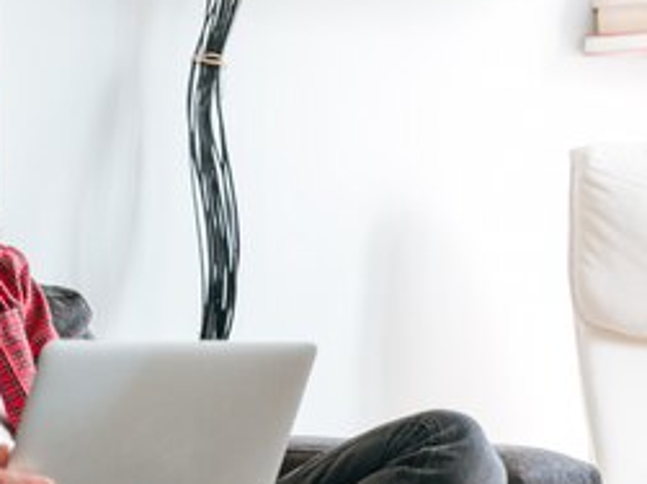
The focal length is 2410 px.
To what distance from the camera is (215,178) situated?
346 cm

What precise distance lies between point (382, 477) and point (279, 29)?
1267 mm

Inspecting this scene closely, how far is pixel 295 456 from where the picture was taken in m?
2.87

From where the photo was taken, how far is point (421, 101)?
12.8 feet

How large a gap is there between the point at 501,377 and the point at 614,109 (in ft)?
1.82

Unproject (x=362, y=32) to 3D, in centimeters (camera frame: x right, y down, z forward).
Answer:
(6, -33, 379)

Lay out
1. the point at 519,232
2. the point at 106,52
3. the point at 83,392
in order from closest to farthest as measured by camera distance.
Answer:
the point at 83,392, the point at 106,52, the point at 519,232

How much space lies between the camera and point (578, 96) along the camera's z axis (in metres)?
4.20

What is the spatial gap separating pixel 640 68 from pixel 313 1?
2.82ft

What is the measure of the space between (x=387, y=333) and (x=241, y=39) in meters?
0.57

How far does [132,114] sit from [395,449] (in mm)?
997

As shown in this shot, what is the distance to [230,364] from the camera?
87.4 inches

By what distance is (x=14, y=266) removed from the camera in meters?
2.77

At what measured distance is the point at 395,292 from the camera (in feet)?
12.7

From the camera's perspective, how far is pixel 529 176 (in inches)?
161

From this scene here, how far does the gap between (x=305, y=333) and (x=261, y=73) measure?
1.33 feet

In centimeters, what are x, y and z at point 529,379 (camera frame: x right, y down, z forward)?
(35, 23, 411)

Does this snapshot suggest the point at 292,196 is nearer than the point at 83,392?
No

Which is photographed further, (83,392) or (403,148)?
(403,148)

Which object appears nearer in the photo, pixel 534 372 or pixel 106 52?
pixel 106 52

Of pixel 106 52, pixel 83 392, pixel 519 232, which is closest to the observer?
pixel 83 392

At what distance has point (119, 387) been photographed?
214 centimetres

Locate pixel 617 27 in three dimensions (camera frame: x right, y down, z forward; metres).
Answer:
(0.50, -0.37, 4.16)
